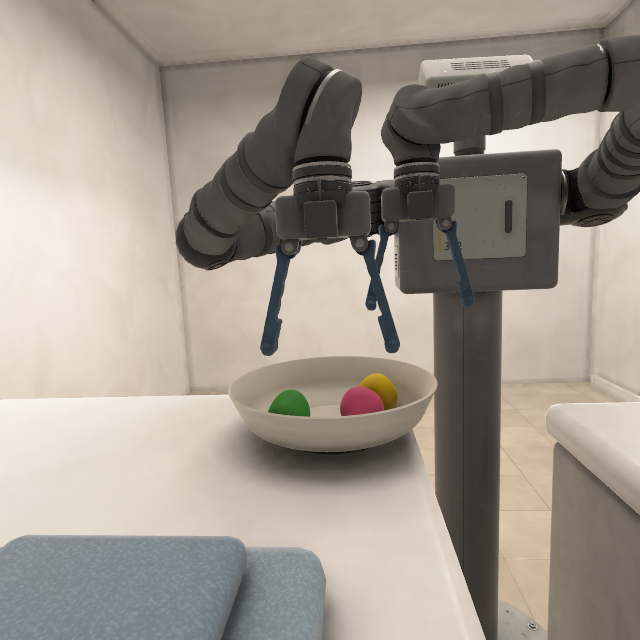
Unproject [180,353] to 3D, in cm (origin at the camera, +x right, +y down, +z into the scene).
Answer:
(-119.0, 28.6, 359.5)

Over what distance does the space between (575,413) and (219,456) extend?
0.447 m

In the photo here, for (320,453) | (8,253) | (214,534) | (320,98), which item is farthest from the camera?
(8,253)

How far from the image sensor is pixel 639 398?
9.236 ft

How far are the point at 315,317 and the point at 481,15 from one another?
245.4cm

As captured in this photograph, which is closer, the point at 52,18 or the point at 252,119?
the point at 52,18

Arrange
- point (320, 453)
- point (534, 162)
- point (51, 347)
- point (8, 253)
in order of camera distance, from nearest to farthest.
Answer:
point (320, 453)
point (534, 162)
point (8, 253)
point (51, 347)

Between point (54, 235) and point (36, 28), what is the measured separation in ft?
3.269

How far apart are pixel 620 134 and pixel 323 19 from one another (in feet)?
9.288

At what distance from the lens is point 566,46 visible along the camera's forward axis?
3.142 m

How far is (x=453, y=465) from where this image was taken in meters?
0.966

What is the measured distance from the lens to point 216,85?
11.064ft

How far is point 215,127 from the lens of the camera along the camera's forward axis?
11.222ft

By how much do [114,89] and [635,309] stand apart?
375.8 cm

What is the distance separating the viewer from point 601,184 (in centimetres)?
75.5

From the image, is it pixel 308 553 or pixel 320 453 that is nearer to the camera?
pixel 308 553

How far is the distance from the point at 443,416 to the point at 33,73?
241.3 centimetres

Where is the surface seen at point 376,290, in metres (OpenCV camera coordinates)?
(0.061, -0.032, 0.454)

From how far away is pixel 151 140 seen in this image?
3.207 m

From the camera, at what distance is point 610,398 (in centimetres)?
309.1

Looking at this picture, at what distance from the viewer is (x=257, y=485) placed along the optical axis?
1.267 ft

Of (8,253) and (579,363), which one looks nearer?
(8,253)

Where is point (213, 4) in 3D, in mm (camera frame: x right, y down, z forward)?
(-659, -1951, 2606)
